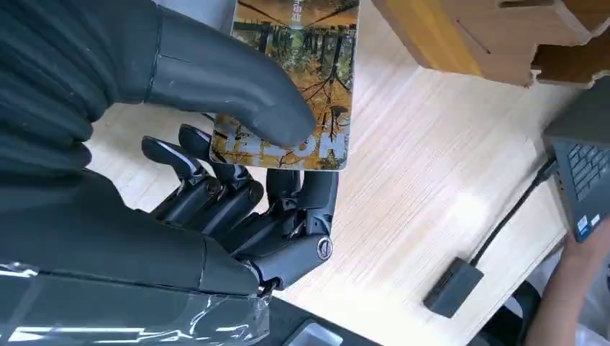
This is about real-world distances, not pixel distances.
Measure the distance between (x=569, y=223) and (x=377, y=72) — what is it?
0.442 metres

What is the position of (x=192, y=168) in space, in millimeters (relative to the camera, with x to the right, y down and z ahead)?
(-53, -3, 146)

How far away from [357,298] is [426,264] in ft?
0.308

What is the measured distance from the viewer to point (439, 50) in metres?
0.204

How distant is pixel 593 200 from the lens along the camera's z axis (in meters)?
0.444

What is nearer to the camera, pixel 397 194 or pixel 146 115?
pixel 146 115

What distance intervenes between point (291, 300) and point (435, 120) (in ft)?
0.688

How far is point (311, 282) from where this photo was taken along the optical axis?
0.292 m

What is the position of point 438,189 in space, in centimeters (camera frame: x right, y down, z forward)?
(13.5, 1.5, 31.6)

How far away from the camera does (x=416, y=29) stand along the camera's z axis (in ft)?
0.662

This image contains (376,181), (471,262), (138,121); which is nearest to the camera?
(138,121)

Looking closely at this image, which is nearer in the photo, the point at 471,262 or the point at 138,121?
the point at 138,121

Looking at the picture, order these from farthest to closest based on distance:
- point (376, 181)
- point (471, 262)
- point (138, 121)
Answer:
point (471, 262), point (376, 181), point (138, 121)

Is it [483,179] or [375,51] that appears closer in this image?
[375,51]

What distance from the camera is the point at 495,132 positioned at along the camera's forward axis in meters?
0.318

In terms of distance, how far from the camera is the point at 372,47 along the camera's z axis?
0.223 m

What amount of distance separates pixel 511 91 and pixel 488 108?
0.031m

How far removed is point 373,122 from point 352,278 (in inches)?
6.35

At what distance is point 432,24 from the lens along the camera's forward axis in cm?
18.4

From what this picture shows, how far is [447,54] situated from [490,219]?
0.262 m

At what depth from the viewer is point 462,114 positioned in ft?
0.944

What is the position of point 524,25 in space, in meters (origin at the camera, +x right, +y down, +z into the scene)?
(0.097, -0.066, 0.136)

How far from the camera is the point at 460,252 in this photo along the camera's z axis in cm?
38.0
